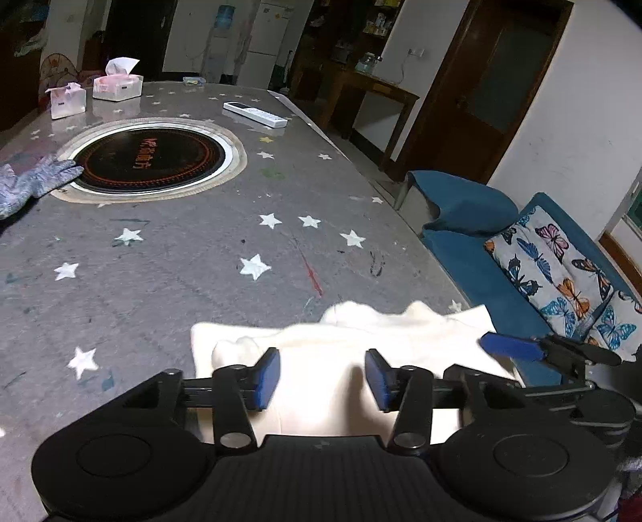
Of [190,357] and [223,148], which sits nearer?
[190,357]

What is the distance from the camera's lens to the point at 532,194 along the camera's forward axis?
53.55 inches

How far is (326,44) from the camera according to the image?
322.0cm

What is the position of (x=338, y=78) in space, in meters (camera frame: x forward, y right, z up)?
(1.710, 0.107, 1.408)

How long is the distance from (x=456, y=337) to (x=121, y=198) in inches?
14.13

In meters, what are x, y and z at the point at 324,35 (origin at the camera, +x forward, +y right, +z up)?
(3.116, 0.025, 3.457)

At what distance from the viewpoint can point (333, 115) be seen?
3058 mm

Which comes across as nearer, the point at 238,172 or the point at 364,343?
the point at 364,343

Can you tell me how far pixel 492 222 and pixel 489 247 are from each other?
0.439 ft

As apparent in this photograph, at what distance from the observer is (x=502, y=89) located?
146.7cm

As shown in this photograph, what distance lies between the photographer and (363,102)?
8.619 feet

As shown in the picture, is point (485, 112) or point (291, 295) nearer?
point (291, 295)

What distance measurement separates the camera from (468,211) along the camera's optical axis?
1.100m

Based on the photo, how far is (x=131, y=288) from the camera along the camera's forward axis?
0.192 m

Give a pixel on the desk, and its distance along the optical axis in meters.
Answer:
(167,249), 0.232 meters

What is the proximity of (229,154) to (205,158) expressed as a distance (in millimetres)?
39

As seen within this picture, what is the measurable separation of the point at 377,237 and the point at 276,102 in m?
0.604

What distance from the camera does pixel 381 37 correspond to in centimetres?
225.7
